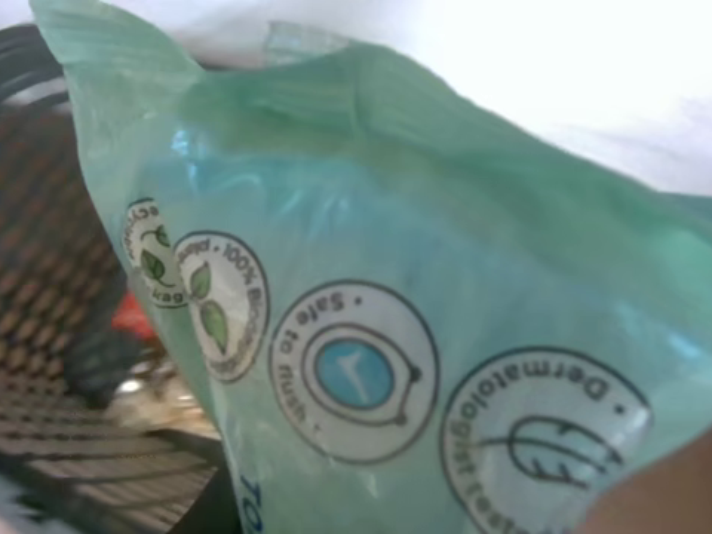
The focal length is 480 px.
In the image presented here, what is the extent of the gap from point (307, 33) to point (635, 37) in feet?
0.867

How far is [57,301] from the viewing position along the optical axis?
1.507ft

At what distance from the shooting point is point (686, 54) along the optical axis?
1.132 feet

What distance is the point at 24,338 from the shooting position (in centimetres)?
43.5

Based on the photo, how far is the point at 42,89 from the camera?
1.333ft

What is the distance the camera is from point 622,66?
370mm

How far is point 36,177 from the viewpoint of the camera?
41.8 cm

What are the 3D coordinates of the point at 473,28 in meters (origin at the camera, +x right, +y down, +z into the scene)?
(0.094, -0.191, 0.385)

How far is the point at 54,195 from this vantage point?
433mm

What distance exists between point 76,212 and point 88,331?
129 millimetres

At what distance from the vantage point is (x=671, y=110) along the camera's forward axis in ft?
1.280

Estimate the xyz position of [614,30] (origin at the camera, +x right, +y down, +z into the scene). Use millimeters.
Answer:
(186, -170, 347)

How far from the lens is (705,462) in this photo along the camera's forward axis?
0.452m

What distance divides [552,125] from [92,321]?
1.653 ft

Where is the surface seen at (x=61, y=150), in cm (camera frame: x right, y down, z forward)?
(-27.3, -10.8, 43.6)

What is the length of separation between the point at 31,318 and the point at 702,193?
639 millimetres
